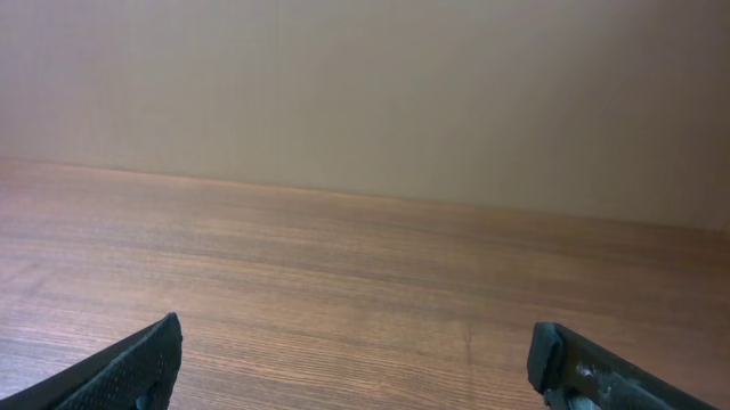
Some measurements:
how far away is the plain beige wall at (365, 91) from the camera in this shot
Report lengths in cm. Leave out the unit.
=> 57.5
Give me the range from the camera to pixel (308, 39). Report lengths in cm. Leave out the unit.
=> 55.4
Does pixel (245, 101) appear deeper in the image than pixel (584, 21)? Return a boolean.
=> true
